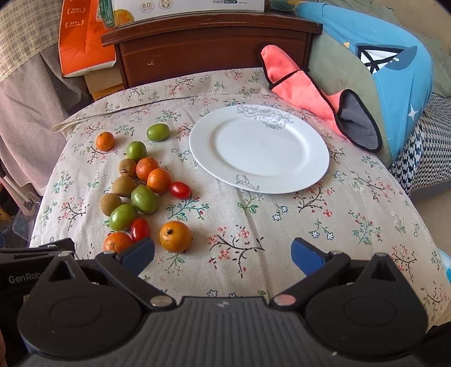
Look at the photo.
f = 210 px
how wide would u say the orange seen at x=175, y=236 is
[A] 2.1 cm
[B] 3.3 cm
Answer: B
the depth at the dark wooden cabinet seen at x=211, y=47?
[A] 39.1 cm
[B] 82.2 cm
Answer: A
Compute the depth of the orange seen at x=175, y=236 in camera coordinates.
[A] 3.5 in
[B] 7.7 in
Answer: B
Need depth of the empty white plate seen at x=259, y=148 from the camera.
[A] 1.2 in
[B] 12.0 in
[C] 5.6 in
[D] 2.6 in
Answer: B
